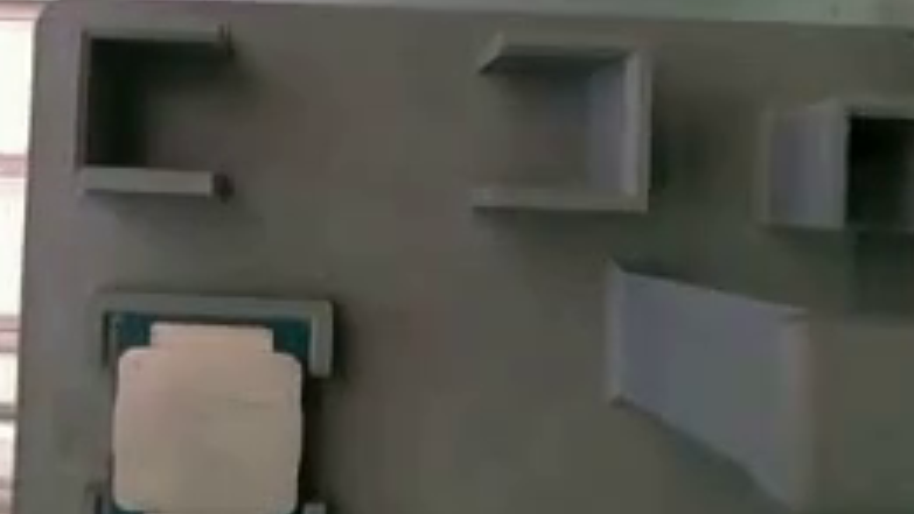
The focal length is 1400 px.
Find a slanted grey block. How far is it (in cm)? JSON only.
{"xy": [849, 414], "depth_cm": 19.7}
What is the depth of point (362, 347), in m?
0.34
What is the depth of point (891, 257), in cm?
33.7
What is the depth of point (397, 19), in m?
0.34
